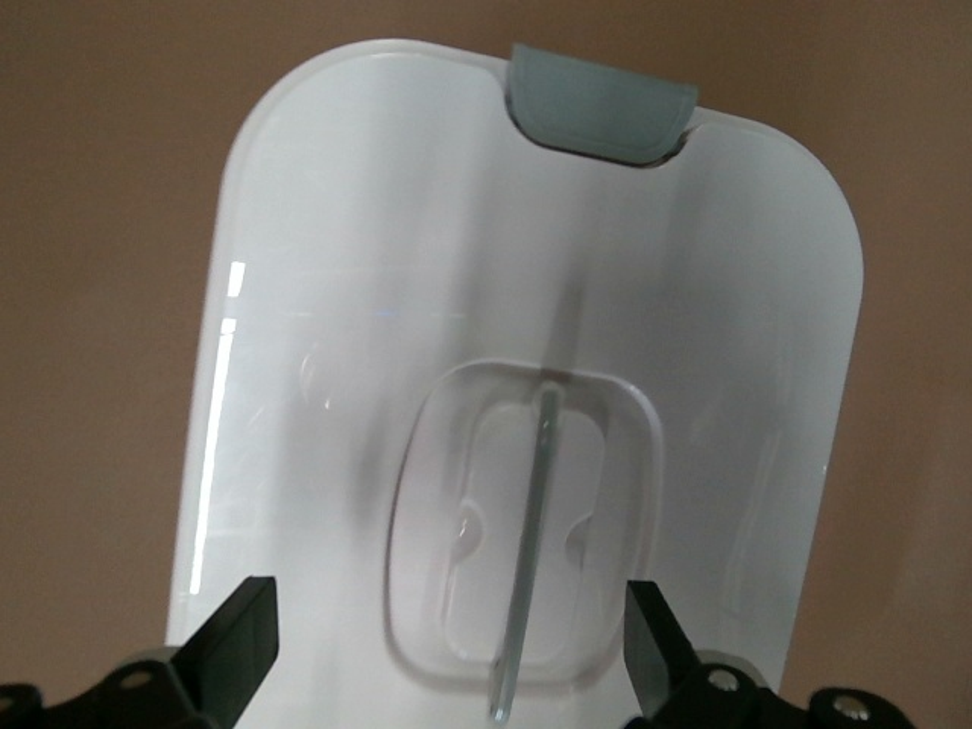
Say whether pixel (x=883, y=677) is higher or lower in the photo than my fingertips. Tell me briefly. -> Pixel (x=883, y=677) is lower in the photo.
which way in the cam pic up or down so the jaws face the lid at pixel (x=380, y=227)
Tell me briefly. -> In the picture, up.
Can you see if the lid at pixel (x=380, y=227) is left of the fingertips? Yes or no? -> Yes
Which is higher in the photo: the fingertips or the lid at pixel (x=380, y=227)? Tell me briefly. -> In the photo, the lid at pixel (x=380, y=227) appears higher than the fingertips.
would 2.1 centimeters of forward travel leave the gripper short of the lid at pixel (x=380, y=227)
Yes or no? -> Yes
